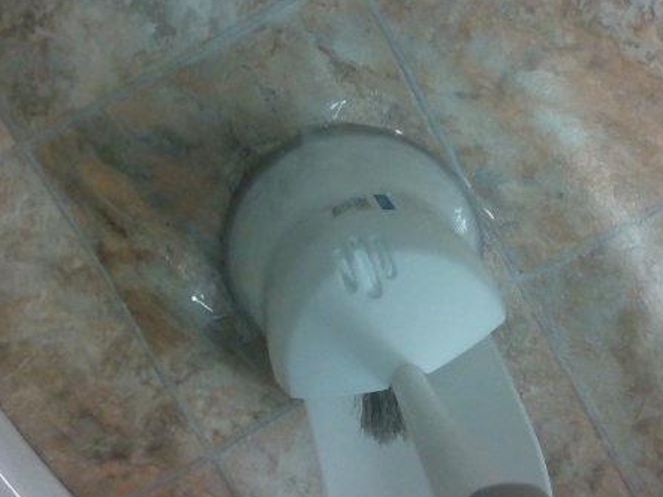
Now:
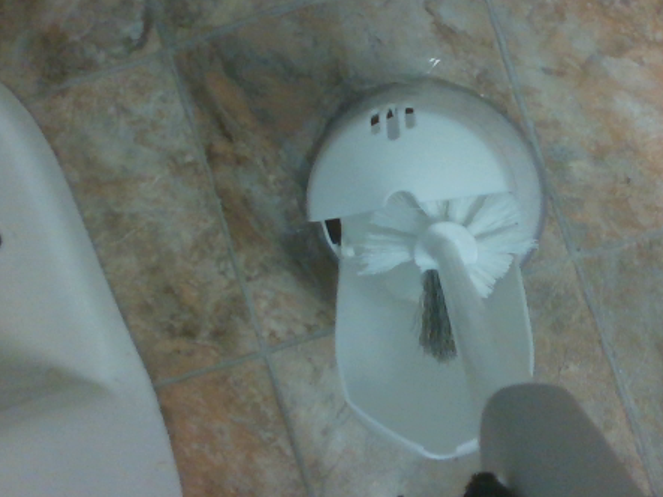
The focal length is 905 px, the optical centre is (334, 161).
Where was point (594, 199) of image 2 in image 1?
[530, 220]
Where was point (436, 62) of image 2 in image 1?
[341, 105]
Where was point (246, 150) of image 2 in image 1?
[145, 243]
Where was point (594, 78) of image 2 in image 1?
[511, 95]
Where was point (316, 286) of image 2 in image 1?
[254, 370]
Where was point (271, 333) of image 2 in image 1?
[214, 432]
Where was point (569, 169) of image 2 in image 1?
[499, 193]
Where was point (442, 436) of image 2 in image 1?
out of view
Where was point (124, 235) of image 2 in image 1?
[20, 366]
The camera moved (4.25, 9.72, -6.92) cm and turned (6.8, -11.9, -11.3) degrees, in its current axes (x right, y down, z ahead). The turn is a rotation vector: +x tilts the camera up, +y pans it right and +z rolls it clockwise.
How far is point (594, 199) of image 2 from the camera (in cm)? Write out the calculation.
Match in image 1: (530, 220)
Lens distortion: small
With the camera's turn undone = (530, 220) rotated by (-6.8, 11.9, 11.3) degrees = (715, 397)
Parallax in y = 397 - 199 = 198 px
Pixels from centre = 397 - 161 = 236 px
Depth = (focal length * move down - pixels from centre * move ahead) / parallax = (905 * 9.72 - 236 * (-6.92)) / 198 = (8796.6 - (-1633.12)) / 198 = 10429.72 / 198 = 52.7 cm
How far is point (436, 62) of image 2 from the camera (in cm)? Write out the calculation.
Match in image 1: (341, 105)
Lens distortion: small
With the camera's turn undone = (341, 105) rotated by (-6.8, 11.9, 11.3) degrees = (531, 234)
Parallax in y = 234 - 62 = 172 px
Pixels from centre = 234 - 161 = 73 px
Depth = (focal length * move down - pixels from centre * move ahead) / parallax = (905 * 9.72 - 73 * (-6.92)) / 172 = (8796.6 - (-505.16)) / 172 = 9301.76 / 172 = 54.1 cm
